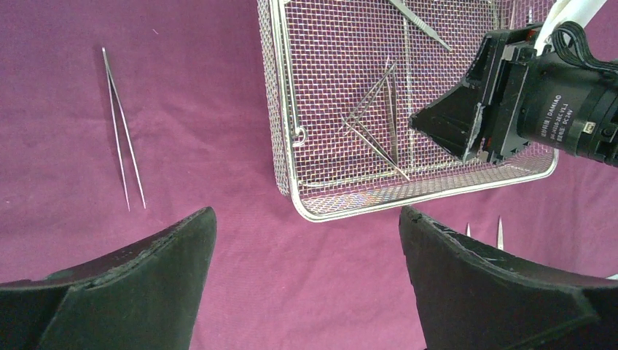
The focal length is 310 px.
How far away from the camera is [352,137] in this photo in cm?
34.3

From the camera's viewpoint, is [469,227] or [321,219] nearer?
[321,219]

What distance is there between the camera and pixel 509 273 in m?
0.071

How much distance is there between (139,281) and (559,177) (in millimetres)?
604

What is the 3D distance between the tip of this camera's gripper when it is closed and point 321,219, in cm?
11.5

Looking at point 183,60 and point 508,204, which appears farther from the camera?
point 508,204

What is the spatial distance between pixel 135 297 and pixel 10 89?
24.9 cm

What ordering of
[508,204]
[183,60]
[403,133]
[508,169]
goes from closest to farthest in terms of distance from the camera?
[183,60] < [403,133] < [508,169] < [508,204]

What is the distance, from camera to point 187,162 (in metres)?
0.281

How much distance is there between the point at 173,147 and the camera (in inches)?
10.83

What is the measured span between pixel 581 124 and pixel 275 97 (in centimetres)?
21.1

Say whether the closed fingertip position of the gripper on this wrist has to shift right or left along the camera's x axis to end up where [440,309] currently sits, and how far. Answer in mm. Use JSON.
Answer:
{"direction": "right", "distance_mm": 44}

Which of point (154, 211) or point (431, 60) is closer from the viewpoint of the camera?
point (154, 211)

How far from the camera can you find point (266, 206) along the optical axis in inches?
12.32

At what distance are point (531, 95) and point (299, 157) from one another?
19.8cm

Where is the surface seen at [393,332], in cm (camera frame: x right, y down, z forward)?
(10.5, 19.7, 39.2)

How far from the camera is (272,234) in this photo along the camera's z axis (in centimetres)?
31.8

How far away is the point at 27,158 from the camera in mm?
236

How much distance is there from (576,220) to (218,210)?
1.915ft

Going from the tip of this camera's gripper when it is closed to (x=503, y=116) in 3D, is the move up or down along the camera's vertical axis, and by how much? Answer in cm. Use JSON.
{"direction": "up", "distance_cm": 6.0}

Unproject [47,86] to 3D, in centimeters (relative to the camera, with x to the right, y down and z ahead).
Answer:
(-20.1, -6.9, 23.7)

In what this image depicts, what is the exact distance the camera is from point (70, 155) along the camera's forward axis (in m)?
0.246

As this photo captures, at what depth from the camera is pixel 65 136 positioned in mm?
244

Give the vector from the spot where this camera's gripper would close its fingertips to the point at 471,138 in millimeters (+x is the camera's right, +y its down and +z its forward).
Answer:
(130, -48, 98)

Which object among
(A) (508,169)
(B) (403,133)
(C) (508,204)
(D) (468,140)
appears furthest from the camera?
(C) (508,204)

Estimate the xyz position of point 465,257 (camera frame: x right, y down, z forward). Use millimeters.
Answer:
(43, 22, 86)
